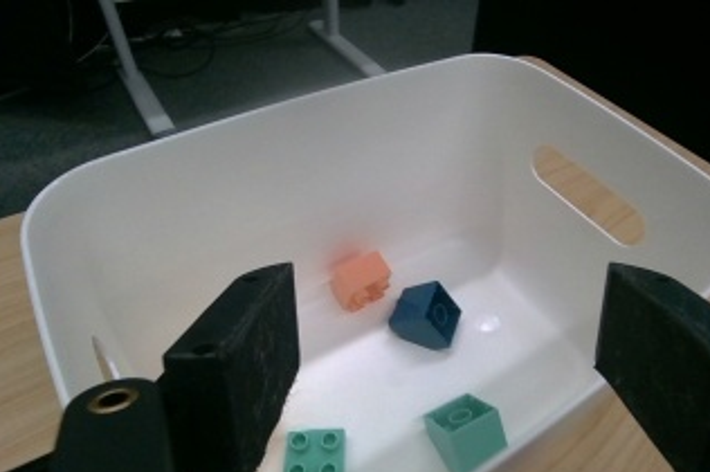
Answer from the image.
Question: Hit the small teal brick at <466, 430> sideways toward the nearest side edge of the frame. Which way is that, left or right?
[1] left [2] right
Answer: [2] right

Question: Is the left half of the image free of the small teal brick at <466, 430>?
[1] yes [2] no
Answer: [1] yes

